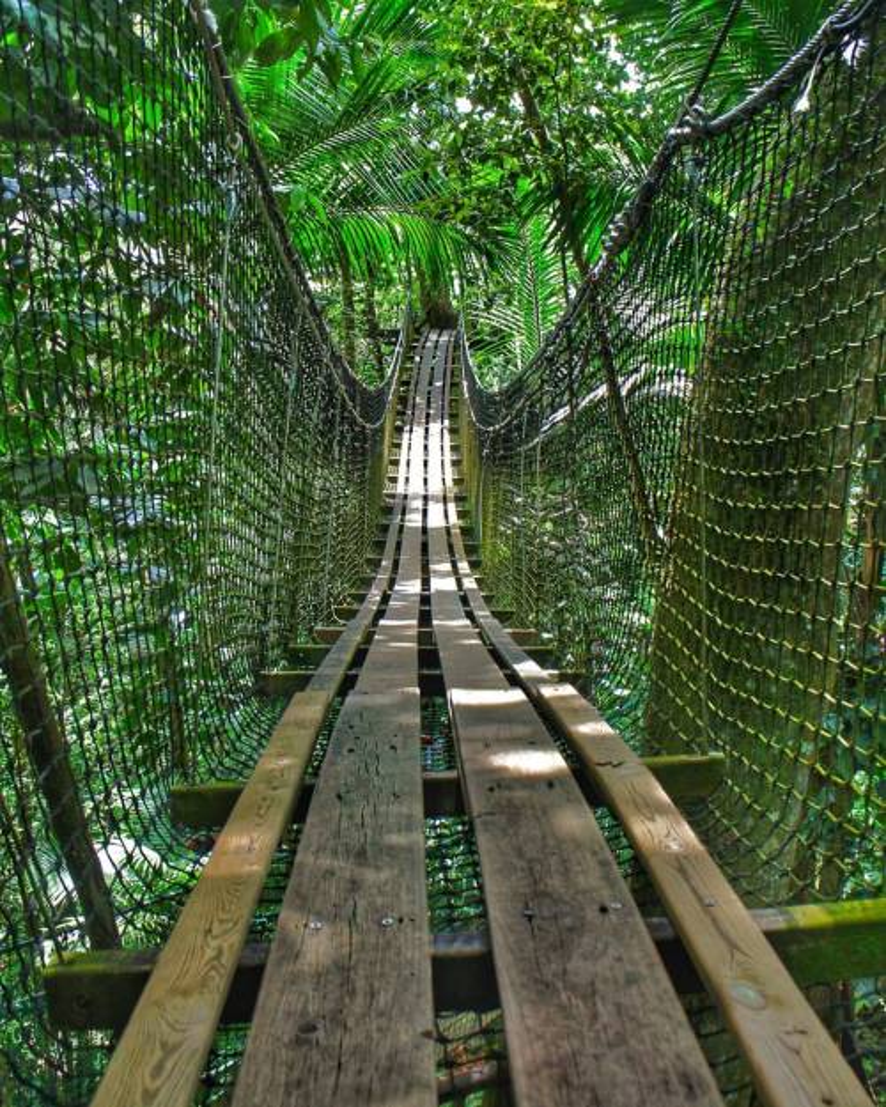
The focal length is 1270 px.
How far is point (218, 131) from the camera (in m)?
2.405
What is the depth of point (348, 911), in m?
1.610
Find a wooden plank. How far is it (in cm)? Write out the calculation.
Location: (442, 792)
Edge pixels: (170, 808), (718, 776)
Size in the image = √((718 - 170)² + (808 - 776)²) = 549 px
Real size ≈ 90.0 cm
Distance from the camera = focal length · real size / size in the image = 1270 · 90.0 / 549 = 208.2 cm
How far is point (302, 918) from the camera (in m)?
1.597
